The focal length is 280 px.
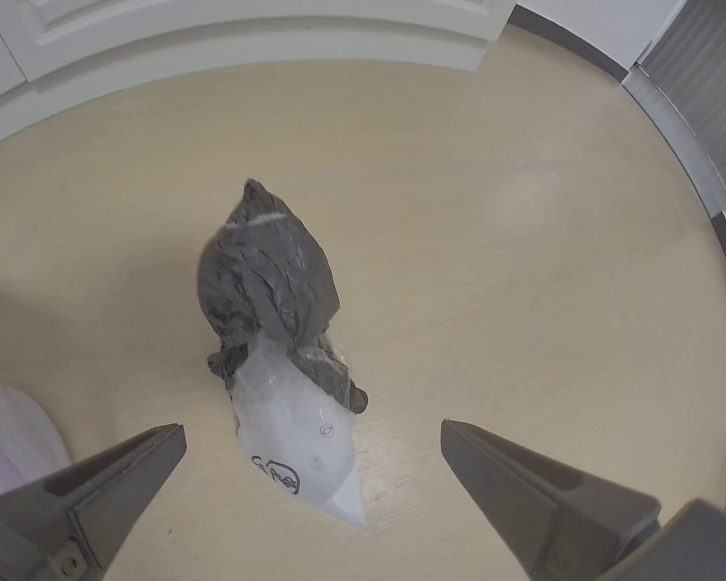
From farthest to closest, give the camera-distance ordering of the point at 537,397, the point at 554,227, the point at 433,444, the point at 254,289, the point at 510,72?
the point at 510,72 > the point at 554,227 > the point at 537,397 > the point at 433,444 > the point at 254,289

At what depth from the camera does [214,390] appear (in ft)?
0.651

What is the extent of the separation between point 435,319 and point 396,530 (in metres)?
0.193

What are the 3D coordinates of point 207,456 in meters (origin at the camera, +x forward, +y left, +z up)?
(0.180, 0.118, -0.135)

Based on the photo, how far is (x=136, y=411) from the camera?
17.3 centimetres

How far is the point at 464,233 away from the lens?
31.7cm

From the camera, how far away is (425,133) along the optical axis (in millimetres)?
368

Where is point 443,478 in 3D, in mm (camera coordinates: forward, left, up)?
(222, -78, -165)

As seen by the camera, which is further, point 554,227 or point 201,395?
point 554,227

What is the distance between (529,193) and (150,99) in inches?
22.79

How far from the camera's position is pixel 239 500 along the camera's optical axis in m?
0.174

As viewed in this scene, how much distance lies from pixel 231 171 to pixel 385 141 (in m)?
0.198

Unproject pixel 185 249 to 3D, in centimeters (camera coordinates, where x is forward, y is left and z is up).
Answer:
(23.0, 16.8, 4.0)

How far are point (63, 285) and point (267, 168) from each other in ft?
0.847

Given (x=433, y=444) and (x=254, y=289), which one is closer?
(x=254, y=289)

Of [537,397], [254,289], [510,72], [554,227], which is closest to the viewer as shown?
[254,289]

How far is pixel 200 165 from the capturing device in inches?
10.41

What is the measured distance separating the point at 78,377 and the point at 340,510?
25.0 cm

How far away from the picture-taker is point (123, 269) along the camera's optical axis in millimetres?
206

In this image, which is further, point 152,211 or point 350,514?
point 152,211

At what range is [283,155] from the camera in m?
0.295

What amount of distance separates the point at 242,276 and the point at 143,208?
226 millimetres

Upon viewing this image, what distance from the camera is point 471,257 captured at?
30.8 cm
